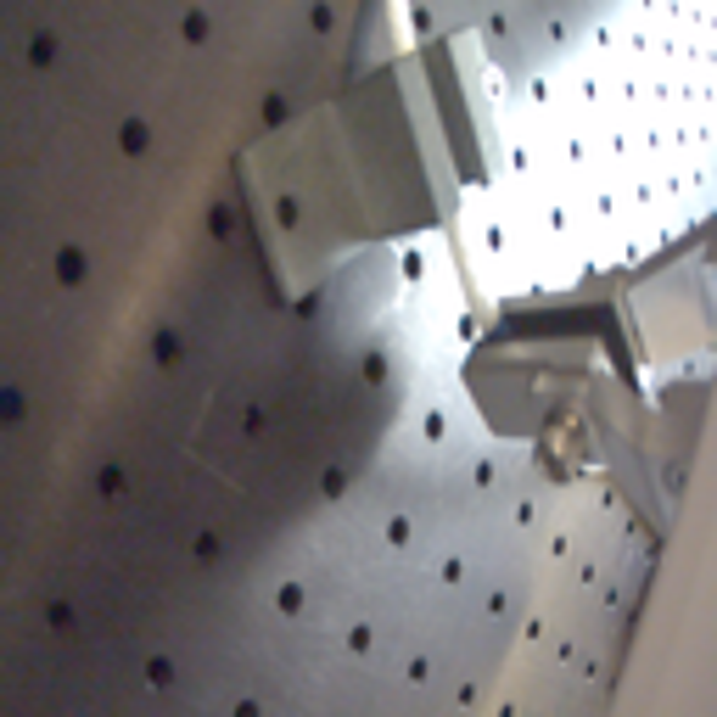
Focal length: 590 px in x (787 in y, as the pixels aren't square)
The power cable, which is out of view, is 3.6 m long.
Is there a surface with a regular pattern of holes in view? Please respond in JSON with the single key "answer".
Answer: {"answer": "yes"}
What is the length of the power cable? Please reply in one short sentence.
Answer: The power cable is 3.6 m long.
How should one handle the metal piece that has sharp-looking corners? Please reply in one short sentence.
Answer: It should be gripped firmly by its flat faces, avoiding the corners.
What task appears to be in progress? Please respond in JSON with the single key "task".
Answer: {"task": "working with metal parts mounted at a perforated metal surface"}
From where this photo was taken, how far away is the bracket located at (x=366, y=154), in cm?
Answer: 13.4
